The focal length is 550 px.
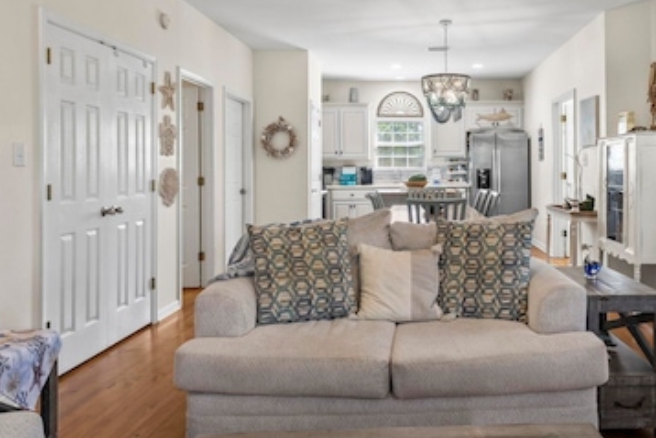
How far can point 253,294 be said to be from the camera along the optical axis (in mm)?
2746

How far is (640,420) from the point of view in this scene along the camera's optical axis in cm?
232

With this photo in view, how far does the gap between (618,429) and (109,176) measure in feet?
11.3

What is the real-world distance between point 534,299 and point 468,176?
630 centimetres

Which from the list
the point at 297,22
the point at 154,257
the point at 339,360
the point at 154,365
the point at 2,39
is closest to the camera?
the point at 339,360

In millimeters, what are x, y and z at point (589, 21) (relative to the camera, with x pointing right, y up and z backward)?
(2587, 1965, -5016)

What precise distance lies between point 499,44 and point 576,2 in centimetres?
176

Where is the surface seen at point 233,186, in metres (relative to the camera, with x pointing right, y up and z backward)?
(-1.03, 0.40, -6.59)

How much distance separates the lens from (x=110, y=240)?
4119mm

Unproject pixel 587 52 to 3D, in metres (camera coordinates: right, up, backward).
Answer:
(2.64, 1.70, -5.17)

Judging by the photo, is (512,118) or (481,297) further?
(512,118)

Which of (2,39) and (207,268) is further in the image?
(207,268)

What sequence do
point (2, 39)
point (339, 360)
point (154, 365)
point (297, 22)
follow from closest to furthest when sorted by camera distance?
point (339, 360) < point (2, 39) < point (154, 365) < point (297, 22)

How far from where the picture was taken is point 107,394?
333 centimetres

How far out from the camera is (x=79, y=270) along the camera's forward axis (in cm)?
381

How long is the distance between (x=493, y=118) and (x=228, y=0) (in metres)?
4.86

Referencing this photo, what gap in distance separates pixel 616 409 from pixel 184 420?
2045 millimetres

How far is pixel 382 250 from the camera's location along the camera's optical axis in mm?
2850

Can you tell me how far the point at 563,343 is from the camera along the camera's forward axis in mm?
2221

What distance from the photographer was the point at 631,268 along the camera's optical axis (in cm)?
450

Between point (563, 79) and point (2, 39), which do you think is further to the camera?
point (563, 79)

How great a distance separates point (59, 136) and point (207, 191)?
2401 mm

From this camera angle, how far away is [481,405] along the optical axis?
223 cm
